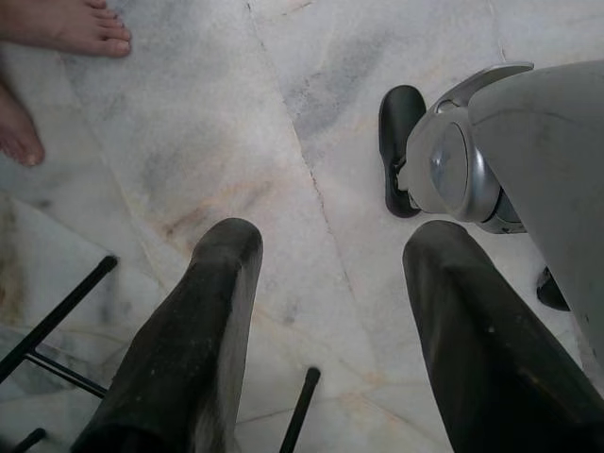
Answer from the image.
Tell me: the surface at (x=441, y=44) or the surface at (x=275, y=259), which is nearer the camera?
The surface at (x=441, y=44).
